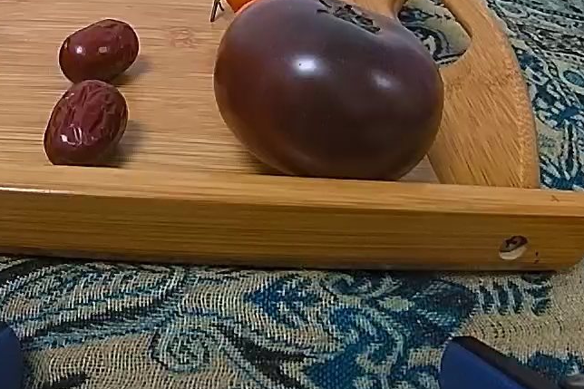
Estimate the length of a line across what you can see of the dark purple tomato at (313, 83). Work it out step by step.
Actual size ~ 6.4 cm
Opposite edges: (214, 67), (442, 105)
Size in pixels = sqrt((442 - 214)**2 + (105 - 67)**2) = 231 px
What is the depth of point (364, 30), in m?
0.18
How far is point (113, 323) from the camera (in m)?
0.16
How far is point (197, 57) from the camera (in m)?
0.26
